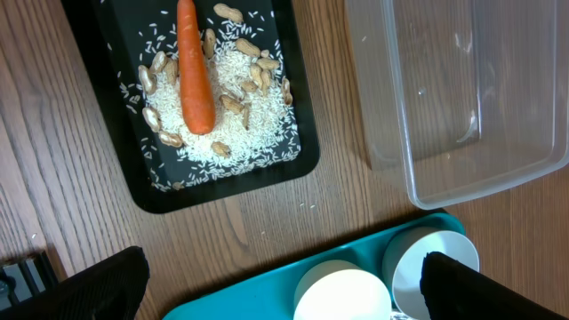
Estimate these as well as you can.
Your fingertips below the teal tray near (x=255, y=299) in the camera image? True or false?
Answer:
false
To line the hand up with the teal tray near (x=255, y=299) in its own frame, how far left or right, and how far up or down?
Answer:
left 3.7 cm, down 23.6 cm
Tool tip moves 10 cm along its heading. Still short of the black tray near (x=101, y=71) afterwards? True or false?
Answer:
true
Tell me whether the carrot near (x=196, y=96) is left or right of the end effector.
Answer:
left
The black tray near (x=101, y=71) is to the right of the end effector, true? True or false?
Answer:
false
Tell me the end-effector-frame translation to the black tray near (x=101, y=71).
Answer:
left 16.6 cm, up 3.0 cm, forward 19.7 cm
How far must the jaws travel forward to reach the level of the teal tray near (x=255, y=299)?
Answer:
17.1 cm
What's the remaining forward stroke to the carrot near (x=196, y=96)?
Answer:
19.5 cm
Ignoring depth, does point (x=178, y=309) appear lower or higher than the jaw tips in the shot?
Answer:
lower
